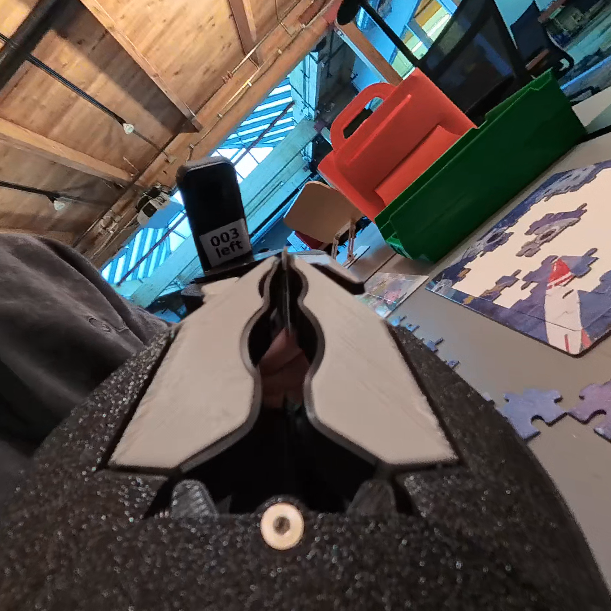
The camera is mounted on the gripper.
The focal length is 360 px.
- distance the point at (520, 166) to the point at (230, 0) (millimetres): 4784
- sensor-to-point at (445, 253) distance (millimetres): 568
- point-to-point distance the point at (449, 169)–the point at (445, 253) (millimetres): 122
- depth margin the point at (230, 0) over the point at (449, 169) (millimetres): 3351
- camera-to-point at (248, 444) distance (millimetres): 71
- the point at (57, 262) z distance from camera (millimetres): 347
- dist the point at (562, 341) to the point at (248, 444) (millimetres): 243
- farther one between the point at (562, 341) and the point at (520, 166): point at (520, 166)
